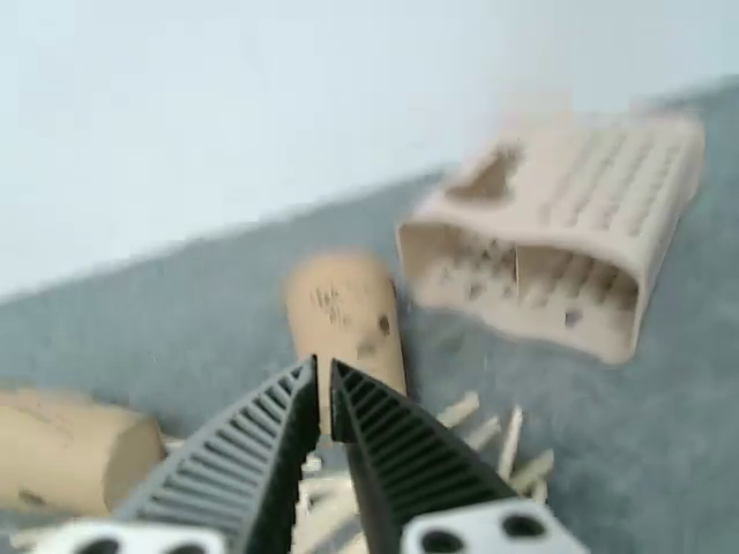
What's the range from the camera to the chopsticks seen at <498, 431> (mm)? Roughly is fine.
about 265 millimetres
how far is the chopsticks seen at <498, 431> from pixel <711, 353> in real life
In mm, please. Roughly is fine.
about 122 millimetres
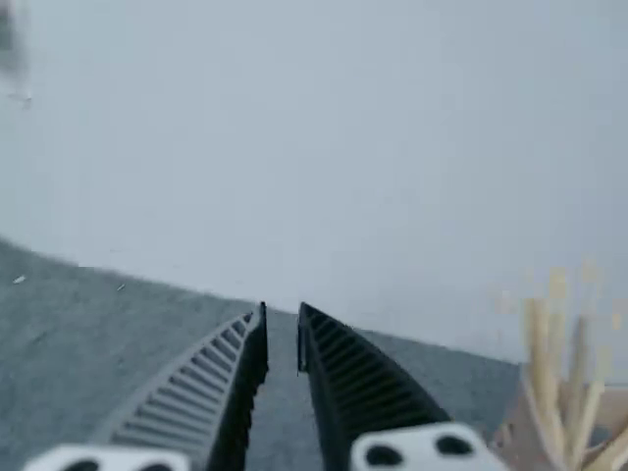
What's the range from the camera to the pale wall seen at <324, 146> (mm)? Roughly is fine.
about 430 millimetres
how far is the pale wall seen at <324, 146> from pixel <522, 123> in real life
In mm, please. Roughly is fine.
about 177 millimetres
